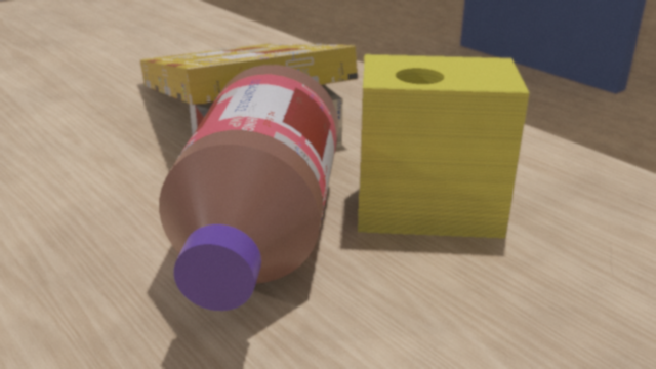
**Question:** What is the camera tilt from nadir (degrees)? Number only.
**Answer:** 61

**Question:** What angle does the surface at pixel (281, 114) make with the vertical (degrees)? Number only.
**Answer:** 68

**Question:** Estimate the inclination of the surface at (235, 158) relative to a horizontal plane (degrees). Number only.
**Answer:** 38

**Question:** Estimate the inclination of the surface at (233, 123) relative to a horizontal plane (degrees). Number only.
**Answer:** 8

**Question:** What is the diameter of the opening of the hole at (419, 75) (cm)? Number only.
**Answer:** 2

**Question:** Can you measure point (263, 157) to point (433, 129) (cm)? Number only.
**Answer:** 9

